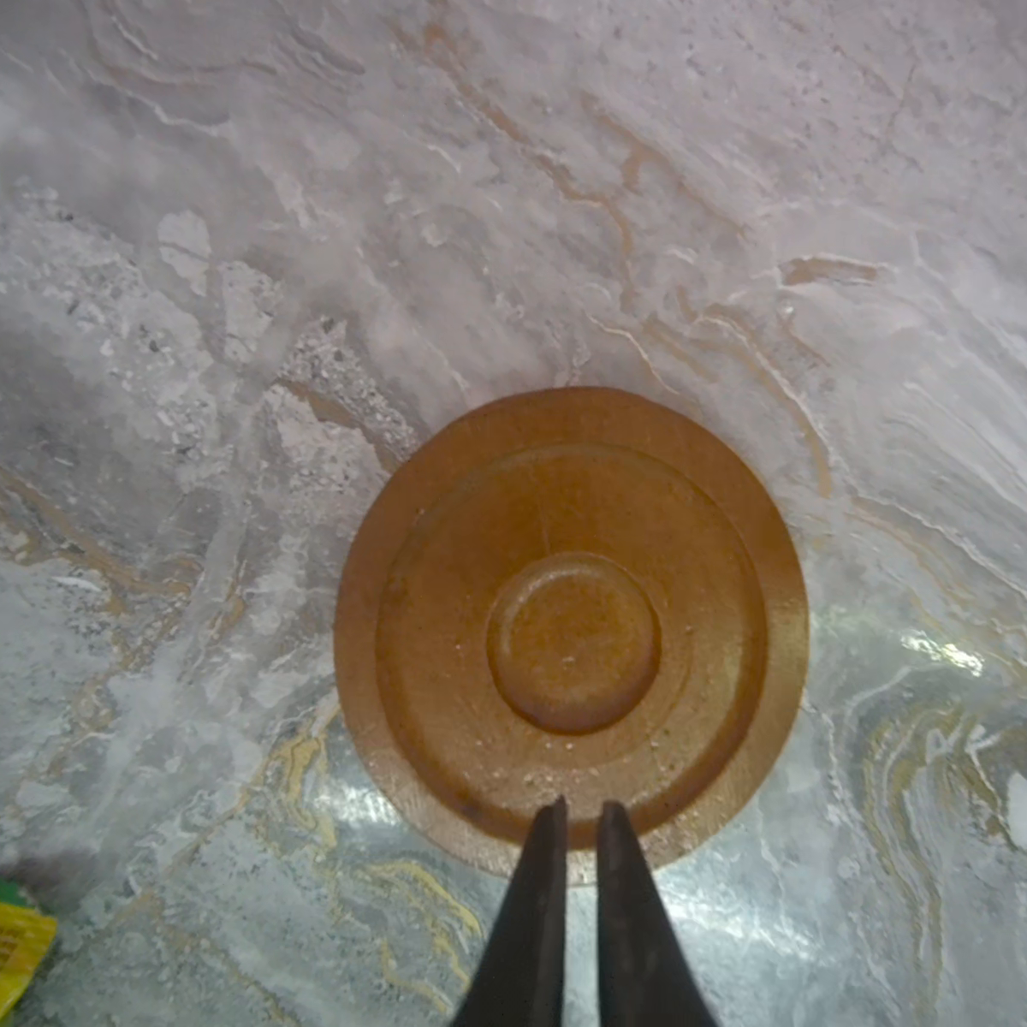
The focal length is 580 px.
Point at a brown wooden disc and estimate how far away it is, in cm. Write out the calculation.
Location: (569, 632)
Endpoints: (334, 642), (806, 615)
Apparent size = √((806 − 334)² + (642 − 615)²) = 473 px
Physical size ≈ 10.8 cm
Depth = focal length × physical size / apparent size = 580 × 10.8 / 473 = 13.2 cm
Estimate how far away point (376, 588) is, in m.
0.128
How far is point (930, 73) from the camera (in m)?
0.135
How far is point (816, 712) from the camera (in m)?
0.150
